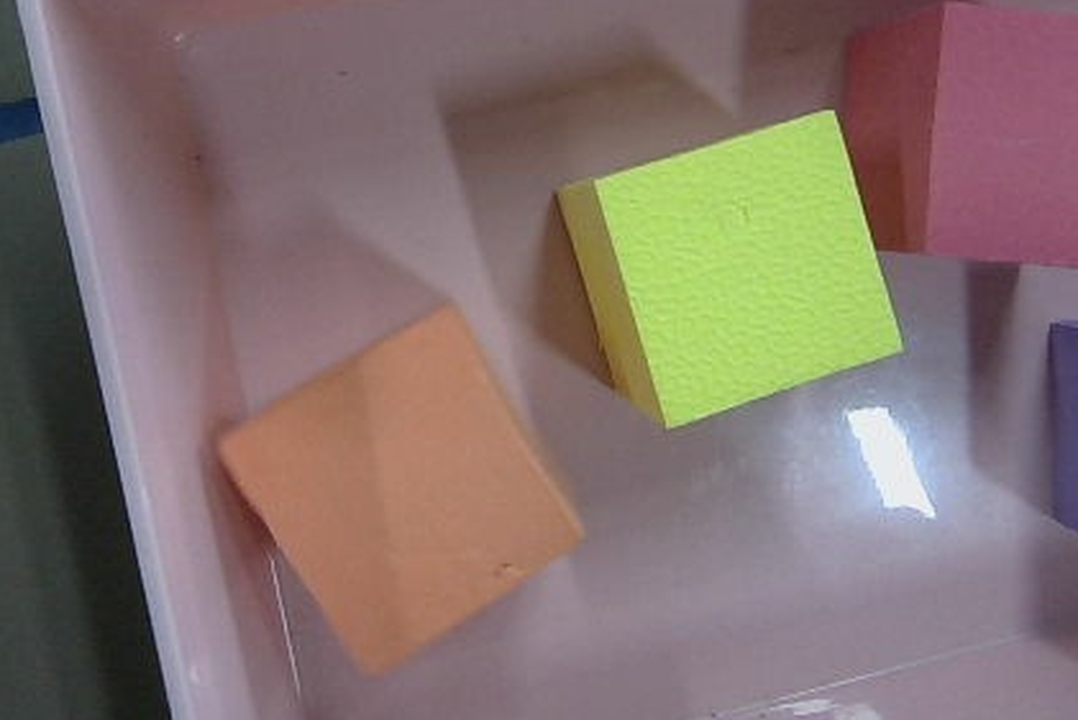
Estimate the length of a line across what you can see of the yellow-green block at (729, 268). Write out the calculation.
Real size: about 6.0 cm
Edge pixels: (695, 151), (766, 394)
Size in pixels = sqrt((766 - 695)^2 + (394 - 151)^2) = 253 px
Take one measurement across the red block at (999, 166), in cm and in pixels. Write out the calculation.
Real size: about 6.2 cm
Edge pixels: (991, 261), (1013, 10)
Size in pixels = sqrt((1013 - 991)^2 + (261 - 10)^2) = 252 px
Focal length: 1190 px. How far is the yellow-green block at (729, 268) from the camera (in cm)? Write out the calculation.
Depth = focal length * real size / size in pixels = 1190 * 6.0 / 253 = 28.2 cm
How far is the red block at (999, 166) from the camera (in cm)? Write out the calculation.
Depth = focal length * real size / size in pixels = 1190 * 6.2 / 252 = 29.3 cm
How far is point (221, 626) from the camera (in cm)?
26.0
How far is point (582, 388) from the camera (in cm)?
34.0
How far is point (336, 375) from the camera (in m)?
0.277
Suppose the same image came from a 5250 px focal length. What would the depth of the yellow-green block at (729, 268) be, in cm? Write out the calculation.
Depth = focal length * real size / size in pixels = 5250 * 6.0 / 253 = 124.5 cm
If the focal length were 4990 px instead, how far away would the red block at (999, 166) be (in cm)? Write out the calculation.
Depth = focal length * real size / size in pixels = 4990 * 6.2 / 252 = 122.8 cm
